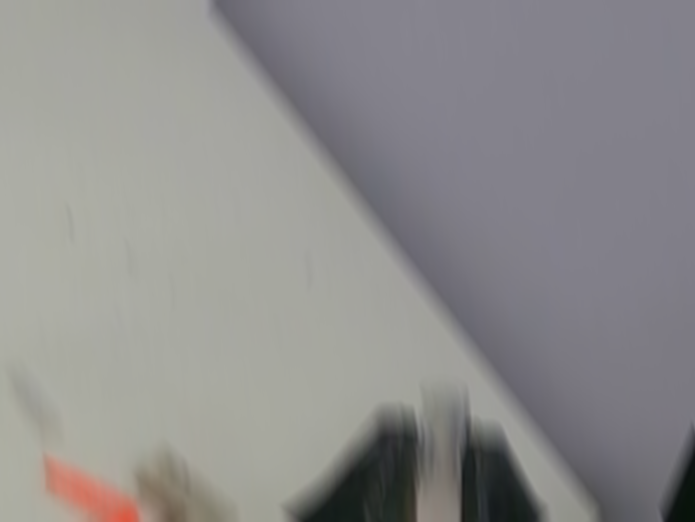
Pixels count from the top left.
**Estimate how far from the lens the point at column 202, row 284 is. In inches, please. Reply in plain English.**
The camera is separated from the point at column 202, row 284 by 22.5 inches.

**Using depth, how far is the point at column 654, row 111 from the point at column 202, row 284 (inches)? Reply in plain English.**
The vector from the point at column 654, row 111 to the point at column 202, row 284 has a length of 14.2 inches.

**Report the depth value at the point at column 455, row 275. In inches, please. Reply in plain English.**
The depth of the point at column 455, row 275 is 30.8 inches.

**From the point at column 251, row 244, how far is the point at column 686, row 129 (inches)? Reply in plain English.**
The actual distance between the point at column 251, row 244 and the point at column 686, row 129 is close to 13.1 inches.

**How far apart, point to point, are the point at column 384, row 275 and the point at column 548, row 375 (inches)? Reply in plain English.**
The point at column 384, row 275 and the point at column 548, row 375 are 6.5 inches apart.

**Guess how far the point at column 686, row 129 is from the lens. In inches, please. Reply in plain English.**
From the look of it, the point at column 686, row 129 is 26.6 inches from the camera.

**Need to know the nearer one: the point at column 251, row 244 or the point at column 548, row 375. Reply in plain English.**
Comparing the point at column 251, row 244 and the point at column 548, row 375, the smaller distance from the camera belongs to the point at column 251, row 244.

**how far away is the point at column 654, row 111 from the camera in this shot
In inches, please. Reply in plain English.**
Relative to the camera, the point at column 654, row 111 sits at a depth of 27.0 inches.

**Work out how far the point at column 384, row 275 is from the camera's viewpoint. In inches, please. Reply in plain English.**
The camera sees the point at column 384, row 275 at a depth of 28.4 inches.

